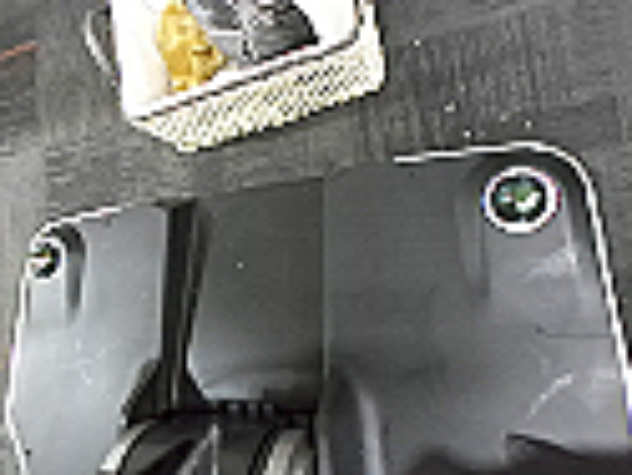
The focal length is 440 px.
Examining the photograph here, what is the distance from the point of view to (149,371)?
0.458 meters

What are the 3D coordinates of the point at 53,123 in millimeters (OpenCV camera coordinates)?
(-579, -251, 939)

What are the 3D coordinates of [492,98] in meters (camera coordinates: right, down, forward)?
(0.258, -0.204, 0.663)

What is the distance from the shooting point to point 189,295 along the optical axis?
1.633 feet

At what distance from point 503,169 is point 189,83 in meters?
0.563

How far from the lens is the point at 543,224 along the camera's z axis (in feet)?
1.185

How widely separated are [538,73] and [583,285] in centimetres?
42.0

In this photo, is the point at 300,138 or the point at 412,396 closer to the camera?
the point at 412,396

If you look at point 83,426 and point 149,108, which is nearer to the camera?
point 83,426

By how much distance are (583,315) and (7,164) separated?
1.132 metres

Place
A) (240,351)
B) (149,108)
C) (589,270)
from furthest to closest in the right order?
(149,108), (240,351), (589,270)

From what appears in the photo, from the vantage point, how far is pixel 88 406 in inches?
18.92

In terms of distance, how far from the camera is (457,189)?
39.4cm

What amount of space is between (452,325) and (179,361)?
28.8cm

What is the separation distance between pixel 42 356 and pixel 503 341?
0.516m

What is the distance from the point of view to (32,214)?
0.935 meters

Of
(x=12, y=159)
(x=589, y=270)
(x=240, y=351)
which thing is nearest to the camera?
(x=589, y=270)

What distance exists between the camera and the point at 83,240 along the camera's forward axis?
0.537 m

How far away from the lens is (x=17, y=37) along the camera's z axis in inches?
39.23

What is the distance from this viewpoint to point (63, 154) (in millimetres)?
923

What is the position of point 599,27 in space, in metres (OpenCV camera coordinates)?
(0.388, -0.288, 0.627)

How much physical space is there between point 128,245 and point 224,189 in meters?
0.302

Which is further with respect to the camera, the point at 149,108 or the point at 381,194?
the point at 149,108
